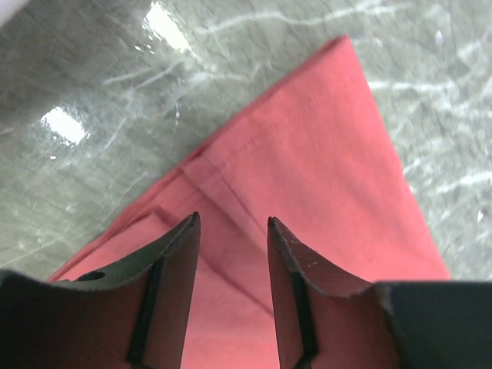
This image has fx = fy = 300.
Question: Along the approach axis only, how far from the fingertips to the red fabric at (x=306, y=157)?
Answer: Looking down the gripper's axis, the fingertips are behind the red fabric at (x=306, y=157) by 61 millimetres.

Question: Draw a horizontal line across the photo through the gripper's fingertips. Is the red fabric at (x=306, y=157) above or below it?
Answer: The red fabric at (x=306, y=157) appears above the gripper's fingertips in the photo.

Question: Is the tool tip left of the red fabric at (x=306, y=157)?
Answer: Yes.

